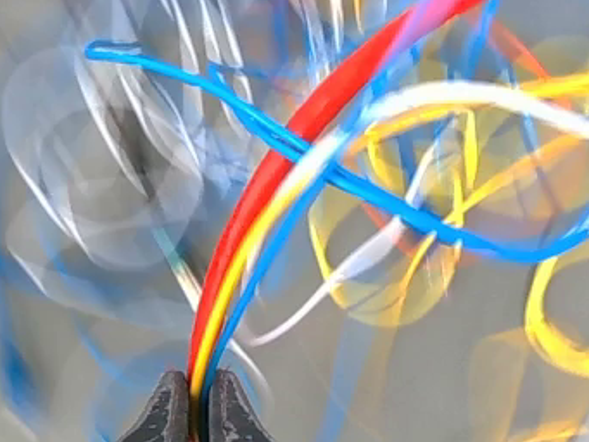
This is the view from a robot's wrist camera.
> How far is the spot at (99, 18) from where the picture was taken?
36.2 cm
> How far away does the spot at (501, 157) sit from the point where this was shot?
34.4 cm
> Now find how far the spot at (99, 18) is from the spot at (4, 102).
6.9 cm
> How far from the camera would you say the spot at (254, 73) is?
35.1 cm
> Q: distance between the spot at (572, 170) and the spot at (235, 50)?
17.4 cm
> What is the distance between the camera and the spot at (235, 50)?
35.4 cm
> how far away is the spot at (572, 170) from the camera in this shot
34.3 cm
